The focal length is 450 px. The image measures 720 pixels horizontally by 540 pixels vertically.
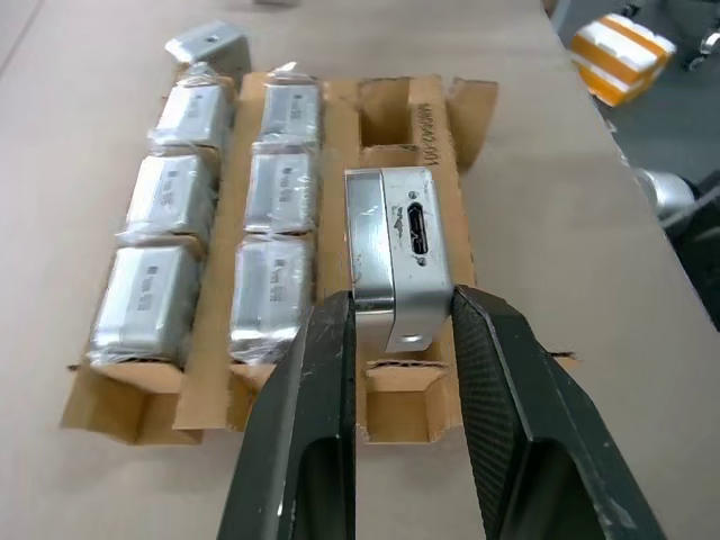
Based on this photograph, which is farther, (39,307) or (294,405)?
(39,307)

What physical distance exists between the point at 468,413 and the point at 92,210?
0.708ft

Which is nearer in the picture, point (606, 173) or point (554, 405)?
point (554, 405)

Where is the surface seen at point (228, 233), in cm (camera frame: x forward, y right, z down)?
(18.0, -5.3, -1.6)

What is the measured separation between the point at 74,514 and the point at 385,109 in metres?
0.21

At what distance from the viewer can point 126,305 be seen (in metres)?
0.15

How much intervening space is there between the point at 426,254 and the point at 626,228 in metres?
0.18

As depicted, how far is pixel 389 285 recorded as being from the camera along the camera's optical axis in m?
0.10

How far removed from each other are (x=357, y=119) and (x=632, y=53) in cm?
142.2

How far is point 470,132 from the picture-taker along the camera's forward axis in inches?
9.18

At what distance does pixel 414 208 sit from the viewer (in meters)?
0.10

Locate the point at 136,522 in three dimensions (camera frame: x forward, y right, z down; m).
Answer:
(0.153, -0.078, 0.087)

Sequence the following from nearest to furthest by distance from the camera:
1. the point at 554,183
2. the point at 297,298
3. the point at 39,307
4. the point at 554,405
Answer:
1. the point at 554,405
2. the point at 297,298
3. the point at 39,307
4. the point at 554,183

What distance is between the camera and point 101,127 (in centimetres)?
25.4

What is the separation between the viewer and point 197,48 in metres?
0.24

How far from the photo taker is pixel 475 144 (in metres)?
0.24

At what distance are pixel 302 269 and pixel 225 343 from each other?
0.122ft

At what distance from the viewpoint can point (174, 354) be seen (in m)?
0.15

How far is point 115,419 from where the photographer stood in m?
0.16

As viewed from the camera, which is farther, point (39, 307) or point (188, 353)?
point (39, 307)

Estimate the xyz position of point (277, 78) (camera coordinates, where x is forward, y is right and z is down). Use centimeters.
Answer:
(21.1, -4.0, -9.4)

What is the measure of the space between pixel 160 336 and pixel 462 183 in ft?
0.56

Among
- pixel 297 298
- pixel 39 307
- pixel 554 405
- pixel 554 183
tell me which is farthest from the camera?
pixel 554 183
